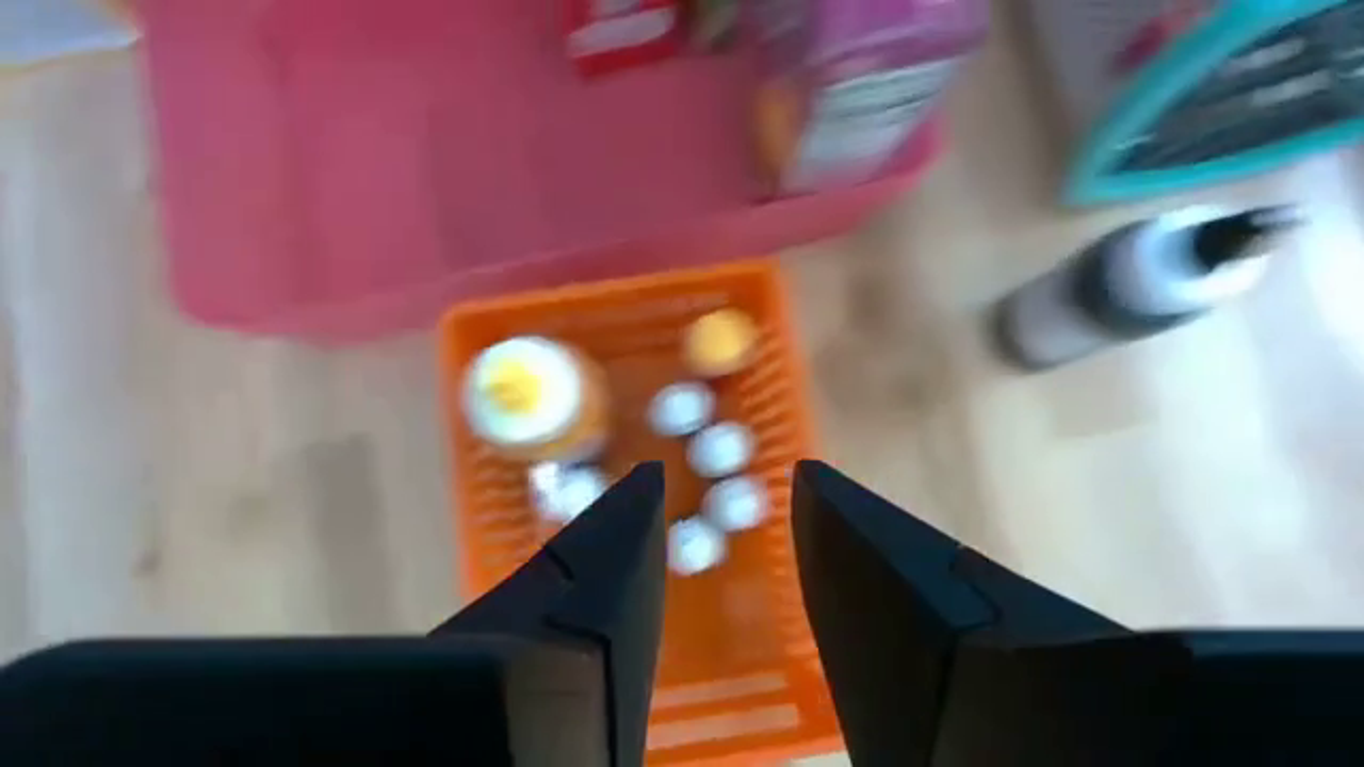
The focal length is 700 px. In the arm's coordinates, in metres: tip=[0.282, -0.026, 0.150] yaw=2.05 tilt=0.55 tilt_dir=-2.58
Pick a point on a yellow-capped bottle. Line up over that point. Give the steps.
Yellow-capped bottle: at (518, 390)
Where the gripper would land: (729, 503)
Error right in the image ≈ -0.054 m
Error up in the image ≈ 0.027 m
Image right, in the arm's axes = (cos(yaw), sin(yaw)) = (cos(2.05), sin(2.05)) = (-0.461, 0.887)
Image up, in the arm's axes = (-sin(yaw), cos(yaw)) = (-0.887, -0.461)
Move = error right × image right + error up × image up = -0.054 × (-0.461, 0.887) + 0.027 × (-0.887, -0.461) = (0.001, -0.060) m
Target = tip + move = (0.282, -0.026) + (0.001, -0.060) = (0.283, -0.086) m
Distance to move = √(0.001² + (-0.060)²) = 0.060 m
Lined up before the move (within 0.02 m)? 0.060 ≥ 0.02, so no
